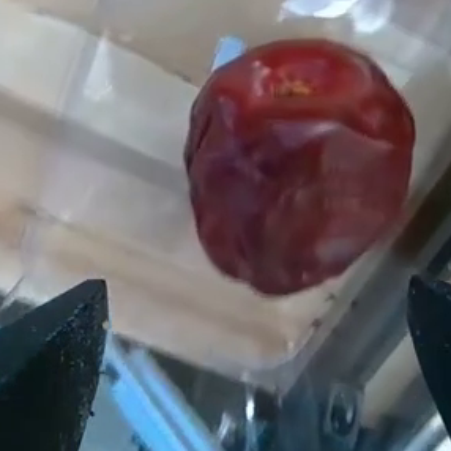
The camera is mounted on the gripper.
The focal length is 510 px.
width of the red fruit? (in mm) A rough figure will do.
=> 70 mm
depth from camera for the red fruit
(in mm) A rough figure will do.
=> 142 mm
